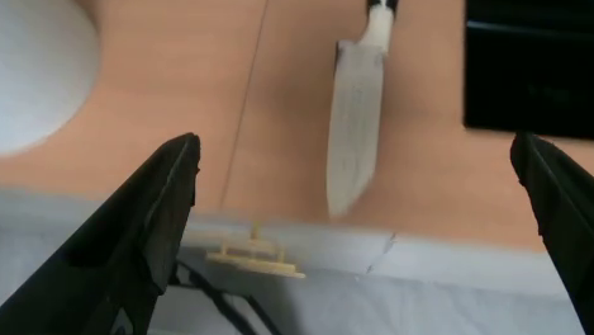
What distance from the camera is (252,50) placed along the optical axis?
408 millimetres

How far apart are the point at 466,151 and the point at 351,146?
104mm

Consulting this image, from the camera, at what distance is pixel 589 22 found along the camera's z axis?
0.387m

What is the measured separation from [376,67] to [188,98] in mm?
179

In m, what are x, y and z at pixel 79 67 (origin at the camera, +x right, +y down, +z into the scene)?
(-0.195, -0.090, 0.384)

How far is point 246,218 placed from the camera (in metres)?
0.369

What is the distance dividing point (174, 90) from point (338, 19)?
0.175m

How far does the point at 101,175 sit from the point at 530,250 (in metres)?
0.376

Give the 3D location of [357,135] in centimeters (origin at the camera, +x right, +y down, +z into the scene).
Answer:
(5.3, -2.9, 36.1)

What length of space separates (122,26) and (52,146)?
0.450ft

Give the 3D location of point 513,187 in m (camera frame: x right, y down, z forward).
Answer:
(0.188, 0.017, 0.349)

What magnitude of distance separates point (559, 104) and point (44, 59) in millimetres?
445

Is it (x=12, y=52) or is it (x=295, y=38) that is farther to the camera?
(x=295, y=38)

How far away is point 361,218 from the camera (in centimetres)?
35.5

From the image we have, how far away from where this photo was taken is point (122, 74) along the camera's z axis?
0.411m

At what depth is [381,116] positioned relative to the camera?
37.6cm

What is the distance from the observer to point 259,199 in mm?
363

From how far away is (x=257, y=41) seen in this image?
411 millimetres

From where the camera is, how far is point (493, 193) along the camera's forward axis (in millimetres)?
350

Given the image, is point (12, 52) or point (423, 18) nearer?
point (12, 52)
